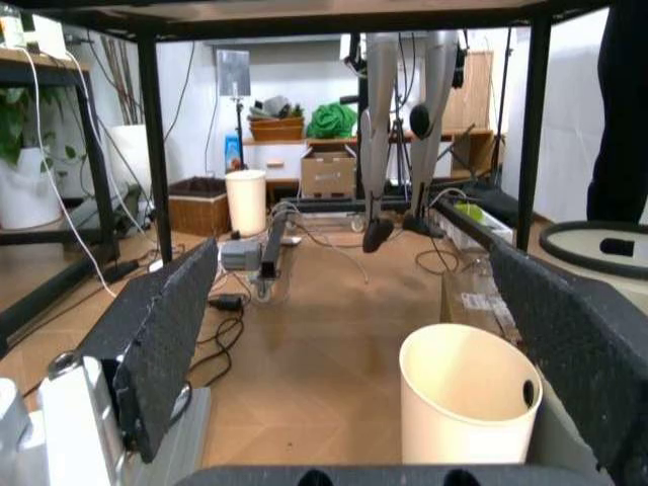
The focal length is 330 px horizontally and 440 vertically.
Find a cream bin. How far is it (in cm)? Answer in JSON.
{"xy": [468, 406], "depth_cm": 66.1}
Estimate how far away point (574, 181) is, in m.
1.684
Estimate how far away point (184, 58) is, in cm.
254.0
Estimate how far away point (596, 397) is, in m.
0.083
